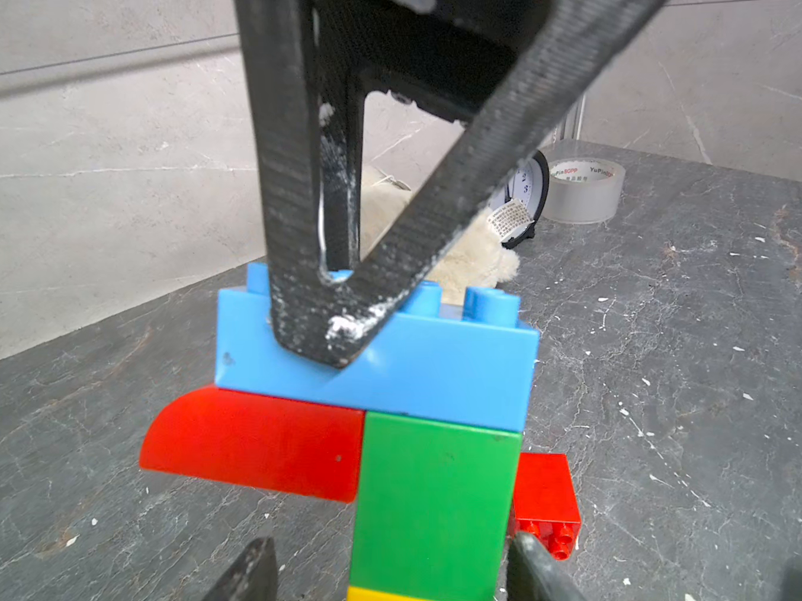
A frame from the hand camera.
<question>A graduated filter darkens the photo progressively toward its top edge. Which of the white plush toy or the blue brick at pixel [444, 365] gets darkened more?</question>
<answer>The white plush toy</answer>
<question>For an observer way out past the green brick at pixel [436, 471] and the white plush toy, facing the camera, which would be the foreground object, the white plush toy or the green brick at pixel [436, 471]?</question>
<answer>The white plush toy</answer>
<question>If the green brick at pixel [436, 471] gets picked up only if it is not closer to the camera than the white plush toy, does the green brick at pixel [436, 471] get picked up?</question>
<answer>No</answer>
